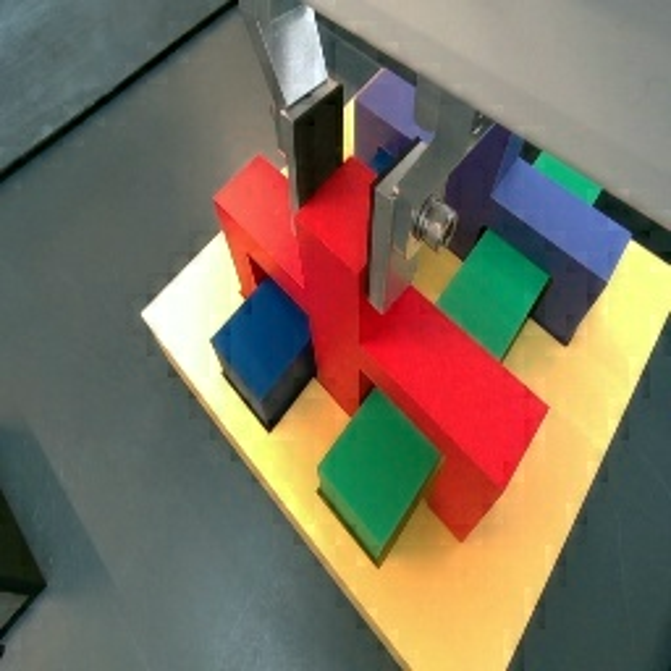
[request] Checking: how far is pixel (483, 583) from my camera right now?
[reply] 7.2 in.
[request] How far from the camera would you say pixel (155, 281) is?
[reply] 12.4 in.
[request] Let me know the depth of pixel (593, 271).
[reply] 7.5 in.
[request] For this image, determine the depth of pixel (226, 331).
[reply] 7.9 in.
